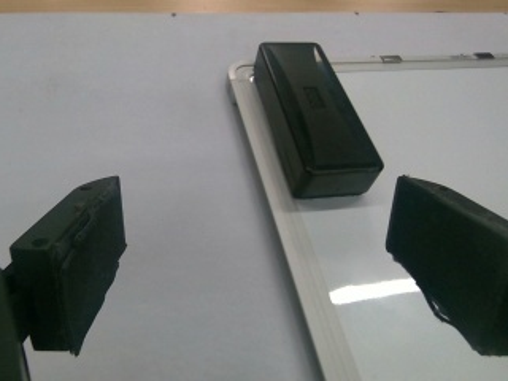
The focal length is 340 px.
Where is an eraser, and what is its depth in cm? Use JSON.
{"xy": [316, 115], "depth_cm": 21.6}
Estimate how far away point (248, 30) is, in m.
0.33
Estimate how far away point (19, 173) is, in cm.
21.2
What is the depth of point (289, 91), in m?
0.23
